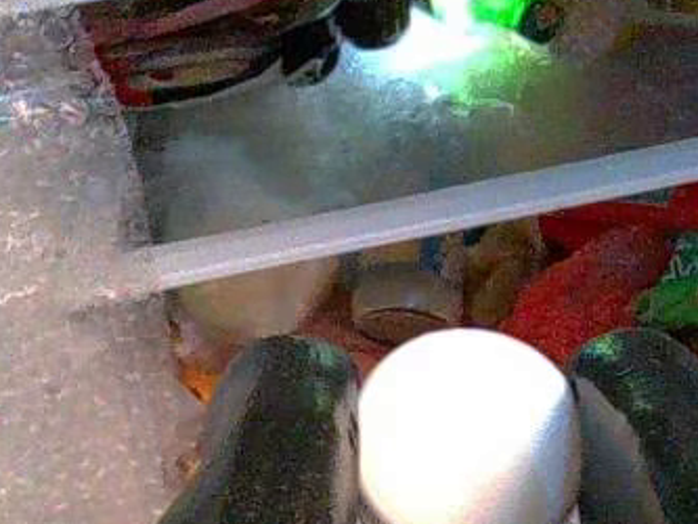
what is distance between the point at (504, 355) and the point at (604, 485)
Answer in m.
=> 0.019 meters
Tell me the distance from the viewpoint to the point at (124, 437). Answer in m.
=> 0.358 meters
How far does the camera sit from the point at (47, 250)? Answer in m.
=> 0.312 meters
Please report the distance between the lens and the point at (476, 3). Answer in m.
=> 0.652 meters
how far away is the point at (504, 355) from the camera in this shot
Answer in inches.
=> 3.7 inches
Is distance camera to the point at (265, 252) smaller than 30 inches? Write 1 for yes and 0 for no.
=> 1
